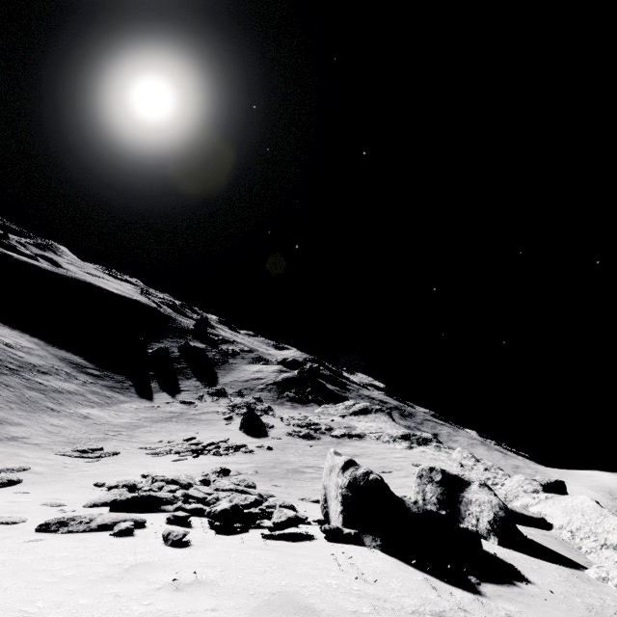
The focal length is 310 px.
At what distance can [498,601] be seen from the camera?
509 cm

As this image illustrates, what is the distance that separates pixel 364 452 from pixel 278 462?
8.16 meters

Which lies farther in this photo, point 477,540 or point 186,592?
point 477,540

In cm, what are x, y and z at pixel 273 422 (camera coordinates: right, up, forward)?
(-380, -1235, 3334)

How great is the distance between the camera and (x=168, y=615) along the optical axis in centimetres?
334

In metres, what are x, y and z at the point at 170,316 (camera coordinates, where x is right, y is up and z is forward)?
(-35.76, -2.12, 79.75)

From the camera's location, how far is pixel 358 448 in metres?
26.0

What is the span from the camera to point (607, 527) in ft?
35.2

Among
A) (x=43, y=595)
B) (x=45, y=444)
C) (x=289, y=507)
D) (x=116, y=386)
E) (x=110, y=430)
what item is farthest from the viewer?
(x=116, y=386)

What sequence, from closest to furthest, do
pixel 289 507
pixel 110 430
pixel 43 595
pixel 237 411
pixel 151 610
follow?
pixel 151 610
pixel 43 595
pixel 289 507
pixel 110 430
pixel 237 411

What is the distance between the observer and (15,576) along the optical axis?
418cm

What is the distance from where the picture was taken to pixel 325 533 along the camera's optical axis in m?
7.00

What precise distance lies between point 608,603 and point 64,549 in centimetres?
1009

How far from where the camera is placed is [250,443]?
25.6m

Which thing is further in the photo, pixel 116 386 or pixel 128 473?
pixel 116 386

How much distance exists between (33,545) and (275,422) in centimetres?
2889

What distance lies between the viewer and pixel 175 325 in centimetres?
7456

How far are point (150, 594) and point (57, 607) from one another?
36.9 inches

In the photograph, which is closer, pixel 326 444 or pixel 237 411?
pixel 326 444

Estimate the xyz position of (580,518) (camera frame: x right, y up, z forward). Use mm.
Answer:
(10842, -8347, 12281)

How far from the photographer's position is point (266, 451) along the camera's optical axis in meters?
23.0

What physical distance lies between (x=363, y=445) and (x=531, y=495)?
1307 cm

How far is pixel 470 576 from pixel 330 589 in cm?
323
